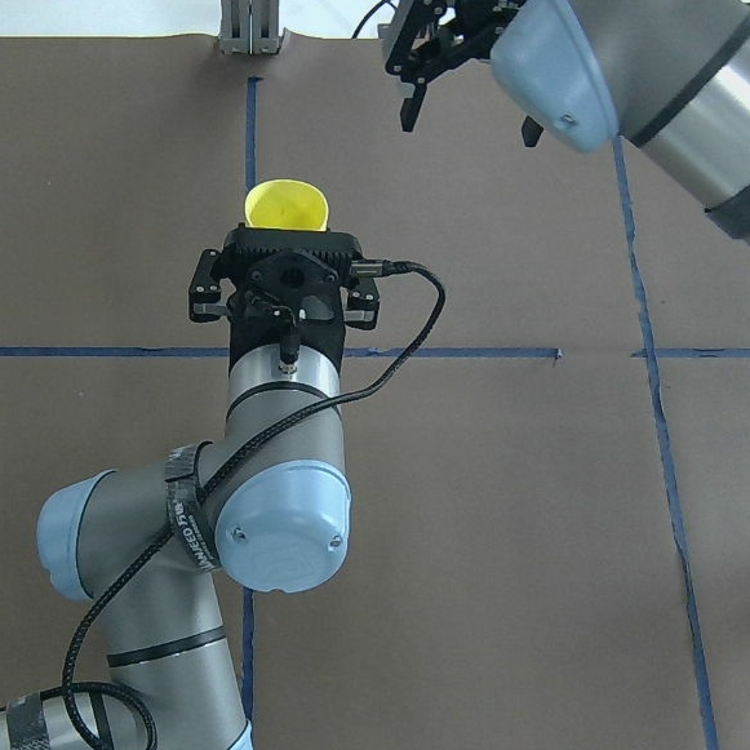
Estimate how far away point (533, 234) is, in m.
0.944
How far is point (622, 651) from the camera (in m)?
0.795
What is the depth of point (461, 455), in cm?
86.2
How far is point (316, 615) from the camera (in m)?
0.804
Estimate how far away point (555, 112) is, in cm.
43.0
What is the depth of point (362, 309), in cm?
66.7
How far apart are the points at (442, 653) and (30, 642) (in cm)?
36.3
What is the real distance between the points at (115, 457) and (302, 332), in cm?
33.5
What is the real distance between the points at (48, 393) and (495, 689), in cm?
50.1
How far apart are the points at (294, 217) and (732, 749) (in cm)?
57.6
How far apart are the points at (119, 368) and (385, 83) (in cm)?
45.6
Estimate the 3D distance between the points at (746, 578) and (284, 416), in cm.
52.9
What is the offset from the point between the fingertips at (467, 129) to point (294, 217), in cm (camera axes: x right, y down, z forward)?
-12.4, 5.1, 4.5
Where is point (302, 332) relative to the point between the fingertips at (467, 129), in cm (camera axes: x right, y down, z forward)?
-12.2, 15.7, -7.3
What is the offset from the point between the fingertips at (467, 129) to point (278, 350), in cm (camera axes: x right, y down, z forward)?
-13.8, 17.0, -8.4
